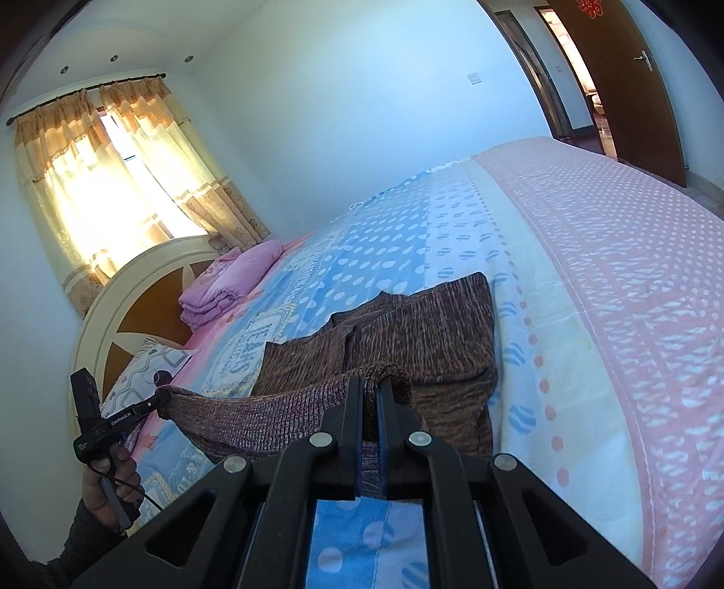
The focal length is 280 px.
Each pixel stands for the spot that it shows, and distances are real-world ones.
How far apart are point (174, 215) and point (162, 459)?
1450 millimetres

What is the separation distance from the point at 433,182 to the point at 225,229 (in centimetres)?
132.3

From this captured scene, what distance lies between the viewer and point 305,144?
6.660 ft

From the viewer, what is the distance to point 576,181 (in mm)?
461

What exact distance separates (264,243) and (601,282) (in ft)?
5.091

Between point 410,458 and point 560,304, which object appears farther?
point 560,304

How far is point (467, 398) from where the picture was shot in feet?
0.850

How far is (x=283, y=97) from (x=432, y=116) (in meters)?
1.267

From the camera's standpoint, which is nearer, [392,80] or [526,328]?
[526,328]

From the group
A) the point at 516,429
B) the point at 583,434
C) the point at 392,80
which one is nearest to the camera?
the point at 583,434

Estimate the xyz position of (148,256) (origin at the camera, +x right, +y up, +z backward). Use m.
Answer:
(-1.181, 0.306, -1.152)

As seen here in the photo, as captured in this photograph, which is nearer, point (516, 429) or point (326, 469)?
point (326, 469)

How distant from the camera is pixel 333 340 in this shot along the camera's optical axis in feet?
1.592

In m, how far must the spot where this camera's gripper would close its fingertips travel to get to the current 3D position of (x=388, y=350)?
0.255

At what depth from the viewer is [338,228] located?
48.30 inches

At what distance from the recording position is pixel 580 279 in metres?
0.286

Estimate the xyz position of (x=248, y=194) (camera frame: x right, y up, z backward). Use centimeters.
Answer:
(-101.8, 103.5, -211.6)

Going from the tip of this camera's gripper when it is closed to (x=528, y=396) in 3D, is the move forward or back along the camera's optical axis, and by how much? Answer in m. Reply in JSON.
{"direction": "forward", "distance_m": 0.096}

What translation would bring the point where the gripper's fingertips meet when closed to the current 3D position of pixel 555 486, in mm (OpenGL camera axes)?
(149, -100, -18)

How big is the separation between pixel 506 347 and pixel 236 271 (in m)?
1.263

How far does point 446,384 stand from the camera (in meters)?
0.292

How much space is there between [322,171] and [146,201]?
1.465 meters

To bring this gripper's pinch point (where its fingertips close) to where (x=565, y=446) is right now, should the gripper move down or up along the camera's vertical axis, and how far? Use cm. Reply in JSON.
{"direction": "down", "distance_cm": 7.6}

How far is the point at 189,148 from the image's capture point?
4.732ft

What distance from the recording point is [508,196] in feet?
1.886

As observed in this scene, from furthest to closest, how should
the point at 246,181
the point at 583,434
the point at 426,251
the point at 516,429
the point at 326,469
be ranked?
the point at 246,181
the point at 426,251
the point at 516,429
the point at 583,434
the point at 326,469

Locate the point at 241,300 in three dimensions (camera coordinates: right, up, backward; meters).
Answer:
(-0.548, 0.054, -1.144)
